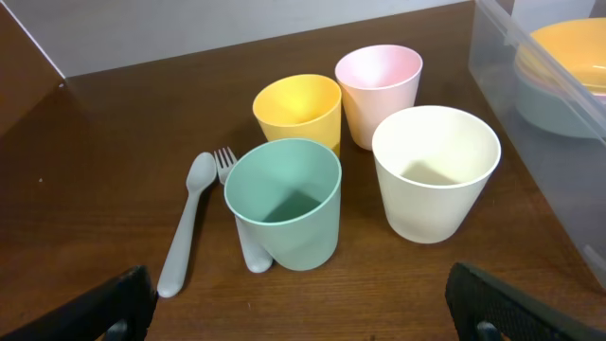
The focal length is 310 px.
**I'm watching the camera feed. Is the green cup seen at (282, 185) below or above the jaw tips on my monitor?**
The green cup seen at (282, 185) appears above the jaw tips in the photo.

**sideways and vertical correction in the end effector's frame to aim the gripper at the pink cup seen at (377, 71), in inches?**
In the tool frame, pointing the fingers straight at the pink cup seen at (377, 71) calls for a shift of 2.9 in right and 1.0 in up.

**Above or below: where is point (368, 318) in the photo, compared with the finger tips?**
In the photo, point (368, 318) is below the finger tips.

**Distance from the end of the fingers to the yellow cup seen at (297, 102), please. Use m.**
The yellow cup seen at (297, 102) is located 0.227 m from the end effector's fingertips.

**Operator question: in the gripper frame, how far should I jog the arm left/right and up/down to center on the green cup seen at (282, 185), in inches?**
The sideways and vertical offset from the gripper's axis to the green cup seen at (282, 185) is 0.7 in left and 1.9 in down.

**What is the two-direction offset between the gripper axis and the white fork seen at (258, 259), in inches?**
To center the white fork seen at (258, 259) on the tool axis, the gripper moves 1.5 in left and 4.1 in down.

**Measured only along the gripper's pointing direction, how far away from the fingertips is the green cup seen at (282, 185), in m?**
Counting only the direction the gripper points, the green cup seen at (282, 185) is ahead of the jaw tips by 0.150 m.

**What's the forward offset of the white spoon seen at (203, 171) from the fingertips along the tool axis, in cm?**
Counting only the direction the gripper points, the white spoon seen at (203, 171) is ahead of the jaw tips by 22.7 cm.

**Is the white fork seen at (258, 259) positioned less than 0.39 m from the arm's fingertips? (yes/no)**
yes

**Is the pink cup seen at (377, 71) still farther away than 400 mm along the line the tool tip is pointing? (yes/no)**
no

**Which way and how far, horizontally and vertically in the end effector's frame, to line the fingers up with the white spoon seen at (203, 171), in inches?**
To line the gripper up with the white spoon seen at (203, 171) in its own frame, it should move 4.3 in left and 2.9 in down.

